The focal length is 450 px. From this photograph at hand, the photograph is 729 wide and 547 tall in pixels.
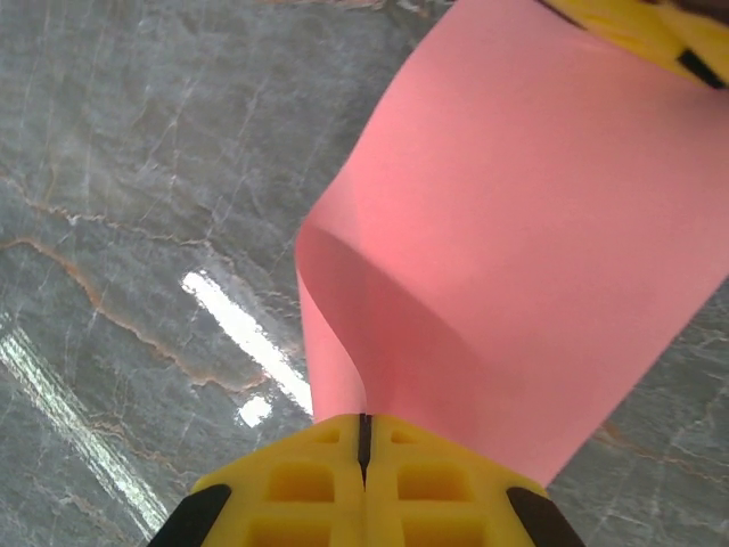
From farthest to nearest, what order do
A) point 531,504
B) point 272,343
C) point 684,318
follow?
point 272,343 → point 684,318 → point 531,504

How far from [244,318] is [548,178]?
9.4cm

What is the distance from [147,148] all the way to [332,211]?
0.211ft

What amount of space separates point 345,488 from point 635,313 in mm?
88

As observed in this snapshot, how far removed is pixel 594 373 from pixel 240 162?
0.115m

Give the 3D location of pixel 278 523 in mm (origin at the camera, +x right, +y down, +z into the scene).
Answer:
(-12, 33, 58)

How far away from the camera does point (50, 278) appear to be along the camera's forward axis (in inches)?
5.83

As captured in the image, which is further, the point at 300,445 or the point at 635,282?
the point at 635,282

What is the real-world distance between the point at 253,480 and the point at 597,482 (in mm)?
95

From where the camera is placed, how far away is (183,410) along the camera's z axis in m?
0.139

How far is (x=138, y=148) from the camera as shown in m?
0.140

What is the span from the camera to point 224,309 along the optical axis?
0.136 metres

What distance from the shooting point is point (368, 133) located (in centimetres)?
12.5

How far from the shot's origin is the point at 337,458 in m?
0.071

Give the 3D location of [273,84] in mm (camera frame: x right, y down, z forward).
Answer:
(-28, -55, 131)

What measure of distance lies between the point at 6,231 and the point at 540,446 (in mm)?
183

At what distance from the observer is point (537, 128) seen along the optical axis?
11.5 cm

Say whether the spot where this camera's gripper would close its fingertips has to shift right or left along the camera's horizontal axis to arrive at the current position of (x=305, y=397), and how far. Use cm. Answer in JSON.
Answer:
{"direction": "left", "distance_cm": 1.9}

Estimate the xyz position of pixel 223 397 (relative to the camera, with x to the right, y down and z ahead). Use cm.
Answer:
(-4.5, 3.9, 13.6)

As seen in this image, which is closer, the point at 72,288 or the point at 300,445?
the point at 300,445

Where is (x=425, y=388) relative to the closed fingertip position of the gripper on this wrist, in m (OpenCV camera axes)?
(0.015, -0.003, 0.028)

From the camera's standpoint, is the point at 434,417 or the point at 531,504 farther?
the point at 434,417

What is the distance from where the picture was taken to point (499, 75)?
0.383 ft

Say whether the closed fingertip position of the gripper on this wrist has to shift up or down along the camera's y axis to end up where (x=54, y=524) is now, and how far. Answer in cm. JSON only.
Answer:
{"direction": "down", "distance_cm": 5.1}

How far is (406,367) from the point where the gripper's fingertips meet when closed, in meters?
0.032

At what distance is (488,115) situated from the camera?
0.386ft

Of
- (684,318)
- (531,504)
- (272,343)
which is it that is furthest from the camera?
(272,343)
